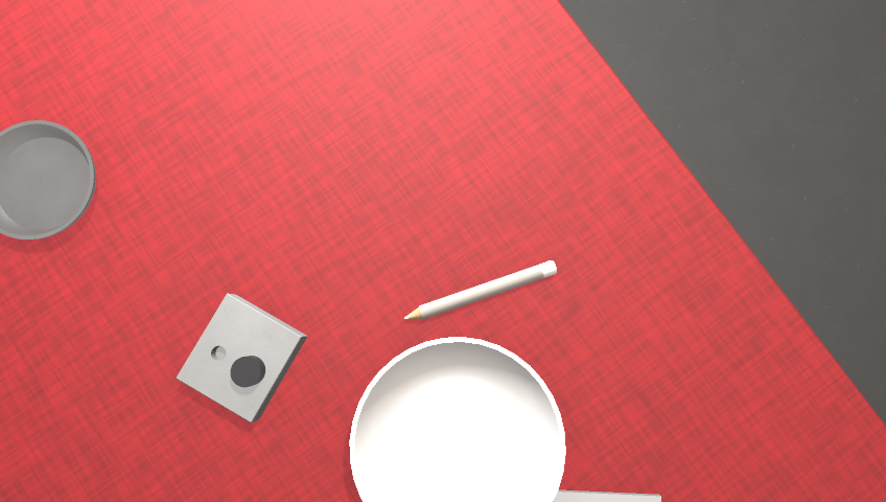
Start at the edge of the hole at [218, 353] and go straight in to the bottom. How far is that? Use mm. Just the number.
8

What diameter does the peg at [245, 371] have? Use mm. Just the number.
19

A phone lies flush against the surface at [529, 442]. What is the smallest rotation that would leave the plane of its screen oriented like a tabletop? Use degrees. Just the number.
34

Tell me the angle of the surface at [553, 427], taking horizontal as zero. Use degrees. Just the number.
54

